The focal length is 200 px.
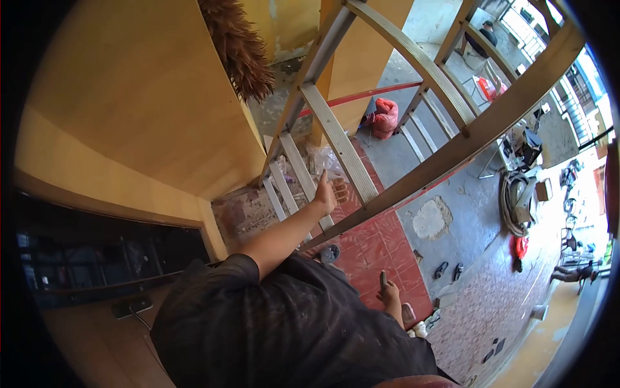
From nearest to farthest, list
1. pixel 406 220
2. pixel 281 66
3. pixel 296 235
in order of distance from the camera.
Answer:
pixel 296 235
pixel 406 220
pixel 281 66

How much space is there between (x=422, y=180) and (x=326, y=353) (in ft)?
0.913

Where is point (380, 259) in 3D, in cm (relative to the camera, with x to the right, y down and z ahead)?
(49.7, 55.7, 144.9)

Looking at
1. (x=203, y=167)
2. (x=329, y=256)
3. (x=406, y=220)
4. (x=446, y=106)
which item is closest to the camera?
(x=446, y=106)

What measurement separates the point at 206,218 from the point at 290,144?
98.7 cm

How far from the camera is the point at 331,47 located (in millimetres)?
406

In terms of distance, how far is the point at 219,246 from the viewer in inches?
49.25

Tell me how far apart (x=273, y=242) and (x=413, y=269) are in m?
1.485

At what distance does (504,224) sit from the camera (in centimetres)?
156.9

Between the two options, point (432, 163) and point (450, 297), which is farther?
point (450, 297)

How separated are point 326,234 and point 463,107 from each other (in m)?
0.598

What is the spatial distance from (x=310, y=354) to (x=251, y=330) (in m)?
0.058

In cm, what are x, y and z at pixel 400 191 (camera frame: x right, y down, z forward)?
(15.3, 0.4, 34.3)

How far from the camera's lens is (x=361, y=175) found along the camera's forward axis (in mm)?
473

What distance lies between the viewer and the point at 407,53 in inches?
8.72

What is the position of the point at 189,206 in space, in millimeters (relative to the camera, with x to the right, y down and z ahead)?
(-831, 111, 1094)

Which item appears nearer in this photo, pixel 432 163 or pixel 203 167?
pixel 432 163

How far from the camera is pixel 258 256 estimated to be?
391 mm

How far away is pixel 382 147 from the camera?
173.4 centimetres

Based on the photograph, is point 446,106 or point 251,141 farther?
point 251,141

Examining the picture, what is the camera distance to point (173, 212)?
2.850 ft

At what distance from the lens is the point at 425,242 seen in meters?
1.523

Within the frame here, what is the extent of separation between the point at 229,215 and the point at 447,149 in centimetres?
155.7
